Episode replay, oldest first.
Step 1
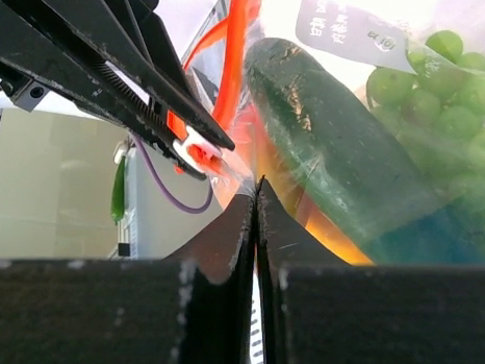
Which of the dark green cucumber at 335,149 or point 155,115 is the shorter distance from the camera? point 155,115
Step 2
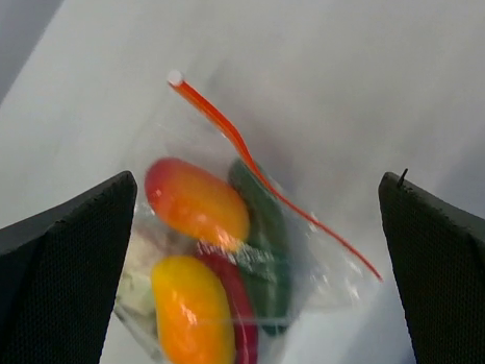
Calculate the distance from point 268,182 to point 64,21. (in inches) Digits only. 15
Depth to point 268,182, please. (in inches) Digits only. 16
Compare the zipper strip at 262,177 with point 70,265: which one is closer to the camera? point 70,265
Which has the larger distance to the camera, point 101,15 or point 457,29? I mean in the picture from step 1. point 457,29
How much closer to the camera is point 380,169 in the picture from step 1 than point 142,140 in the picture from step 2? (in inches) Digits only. 11
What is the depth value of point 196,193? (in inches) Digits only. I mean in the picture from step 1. 27
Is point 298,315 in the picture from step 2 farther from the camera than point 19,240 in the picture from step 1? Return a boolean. false
